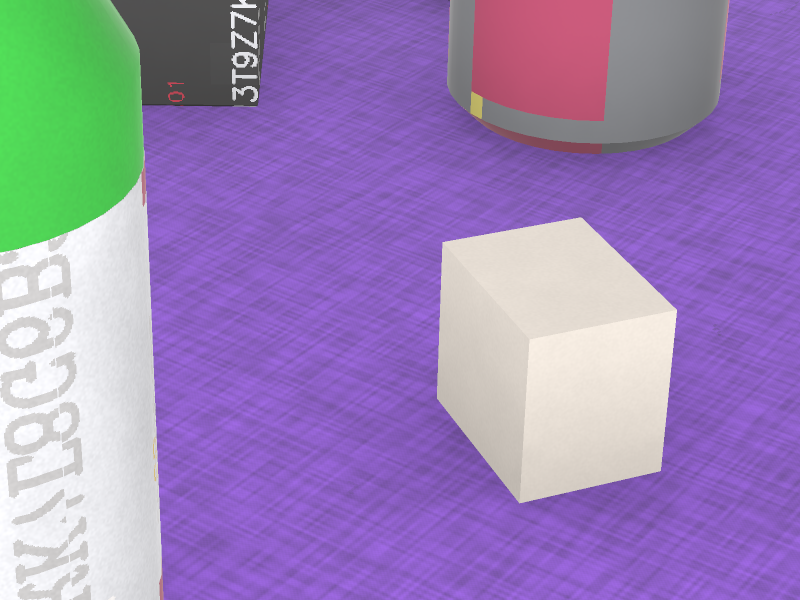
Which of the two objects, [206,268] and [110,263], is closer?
[110,263]

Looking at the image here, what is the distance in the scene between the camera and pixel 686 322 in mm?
500

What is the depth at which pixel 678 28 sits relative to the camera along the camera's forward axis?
1.834ft

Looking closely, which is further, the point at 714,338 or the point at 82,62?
the point at 714,338

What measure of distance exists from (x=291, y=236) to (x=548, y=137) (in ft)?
0.269

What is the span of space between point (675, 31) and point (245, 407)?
0.562 ft

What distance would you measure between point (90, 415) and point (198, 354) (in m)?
0.153

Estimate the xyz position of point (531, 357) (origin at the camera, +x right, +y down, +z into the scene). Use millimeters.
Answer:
(26, 11, 417)

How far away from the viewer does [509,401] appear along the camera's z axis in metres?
0.430

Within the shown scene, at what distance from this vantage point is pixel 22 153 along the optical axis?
30.0 centimetres

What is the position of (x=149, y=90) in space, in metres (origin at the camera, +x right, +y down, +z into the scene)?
(-0.070, -0.059, 0.595)

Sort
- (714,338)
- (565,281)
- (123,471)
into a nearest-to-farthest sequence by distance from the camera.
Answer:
(123,471), (565,281), (714,338)

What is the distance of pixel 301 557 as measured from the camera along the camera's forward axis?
0.417 meters

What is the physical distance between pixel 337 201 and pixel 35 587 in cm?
22.9

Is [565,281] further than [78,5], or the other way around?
[565,281]

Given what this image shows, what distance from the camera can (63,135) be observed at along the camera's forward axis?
304 mm

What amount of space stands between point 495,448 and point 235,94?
190 millimetres

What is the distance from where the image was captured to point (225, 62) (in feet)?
1.939

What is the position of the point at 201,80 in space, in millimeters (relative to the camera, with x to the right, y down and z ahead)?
(-56, -62, 594)

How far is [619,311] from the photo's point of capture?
1.394 feet

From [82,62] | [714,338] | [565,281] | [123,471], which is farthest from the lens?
[714,338]

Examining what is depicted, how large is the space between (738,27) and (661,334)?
0.253m

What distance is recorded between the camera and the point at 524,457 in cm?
42.9
